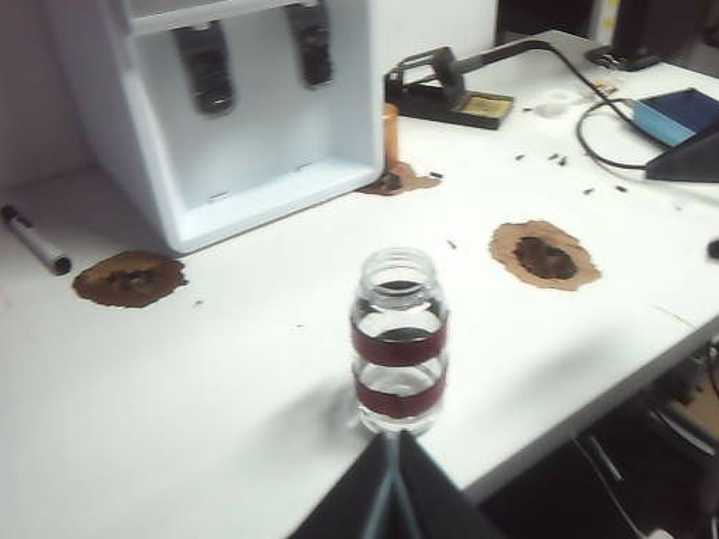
- the spot at (462, 66) distance from lens (mm): 833
- the spot at (214, 408) distance from viewpoint (mm): 483
- the spot at (542, 252) depth estimate (mm): 605
- camera depth of the spot at (320, 65) (mm): 618
- distance camera to the spot at (263, 515) (mm): 409
- deeper of the spot at (208, 462) and the spot at (594, 116): spot at (594, 116)
